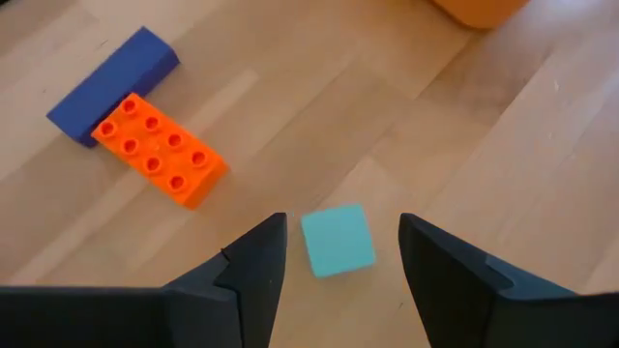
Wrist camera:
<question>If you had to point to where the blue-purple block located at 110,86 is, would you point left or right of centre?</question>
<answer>left</answer>
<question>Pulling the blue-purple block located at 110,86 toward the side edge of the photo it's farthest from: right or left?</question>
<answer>right</answer>
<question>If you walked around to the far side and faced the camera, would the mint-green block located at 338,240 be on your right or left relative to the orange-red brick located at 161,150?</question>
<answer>left</answer>
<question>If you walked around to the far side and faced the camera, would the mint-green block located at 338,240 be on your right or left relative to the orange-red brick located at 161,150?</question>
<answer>left</answer>
